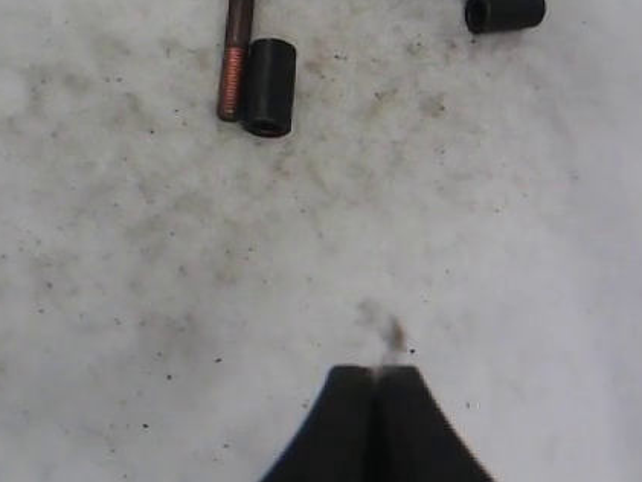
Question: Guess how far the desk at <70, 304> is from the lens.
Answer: Approximately 24.9 centimetres.

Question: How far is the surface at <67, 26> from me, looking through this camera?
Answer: Approximately 26.7 centimetres.

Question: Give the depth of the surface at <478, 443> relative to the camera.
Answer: Approximately 29.4 centimetres.

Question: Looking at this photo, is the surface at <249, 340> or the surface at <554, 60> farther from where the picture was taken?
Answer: The surface at <554, 60>.

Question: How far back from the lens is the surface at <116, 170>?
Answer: Approximately 26.3 centimetres.

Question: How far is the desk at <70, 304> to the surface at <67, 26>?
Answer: Approximately 9.7 centimetres.

